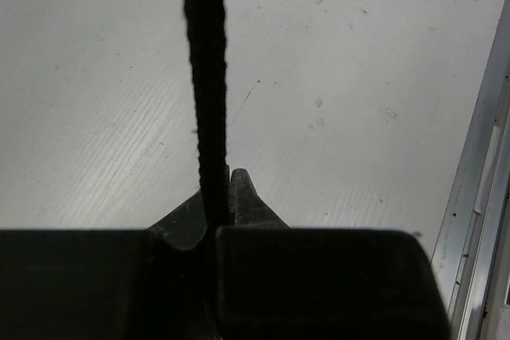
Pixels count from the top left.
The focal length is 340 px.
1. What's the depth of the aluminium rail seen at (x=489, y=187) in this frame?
The scene depth at the aluminium rail seen at (x=489, y=187) is 230 mm.
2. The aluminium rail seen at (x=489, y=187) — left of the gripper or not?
No
